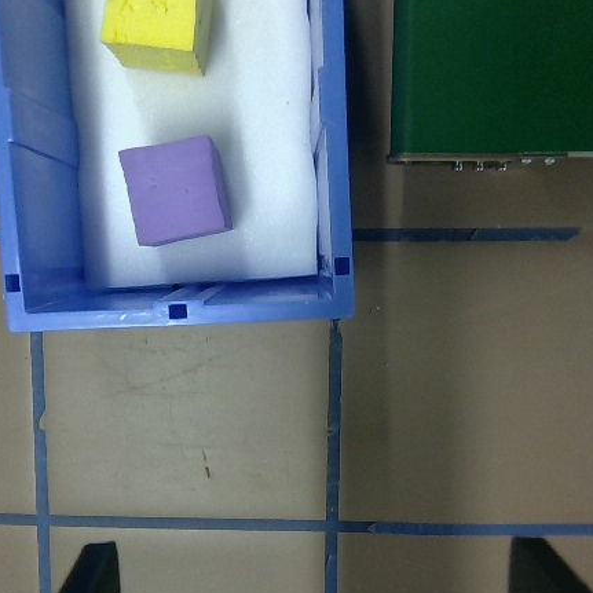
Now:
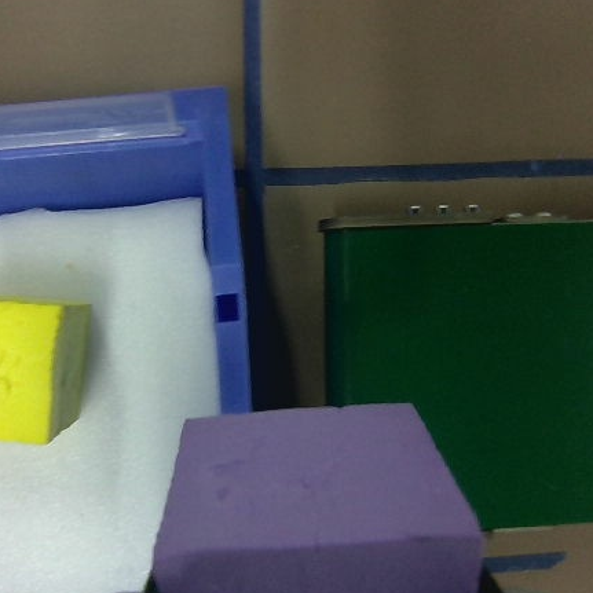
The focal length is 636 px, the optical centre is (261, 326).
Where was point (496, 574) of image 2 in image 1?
[522, 241]
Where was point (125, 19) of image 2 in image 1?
out of view
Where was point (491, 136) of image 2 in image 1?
out of view
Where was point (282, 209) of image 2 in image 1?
out of view
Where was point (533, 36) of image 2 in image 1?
out of view
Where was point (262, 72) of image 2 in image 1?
out of view
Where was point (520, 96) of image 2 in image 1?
out of view
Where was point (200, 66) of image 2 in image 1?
out of view
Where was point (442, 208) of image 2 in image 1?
out of view
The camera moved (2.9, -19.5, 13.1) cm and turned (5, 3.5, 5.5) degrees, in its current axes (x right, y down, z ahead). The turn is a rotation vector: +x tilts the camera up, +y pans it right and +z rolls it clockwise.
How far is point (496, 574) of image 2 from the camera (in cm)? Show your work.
Match in image 1: (522, 241)
Lens distortion: small
With the camera's turn undone = (522, 241) rotated by (-5, -3.5, -5.5) degrees = (469, 276)
Shift in y = 276 - 574 = -298 px
Pixels from centre = 276 - 326 = -50 px
Depth = (focal length * move down - pixels from centre * move ahead) / shift = (636 * (-19.5) - (-50) * 13.1) / (-298) = (-12402 - (-655)) / (-298) = -11747 / (-298) = 39.4 cm
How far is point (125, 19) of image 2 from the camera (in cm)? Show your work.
Match in image 1: out of view, so can't triangulate
Depth by eye ≈ 36.5 cm
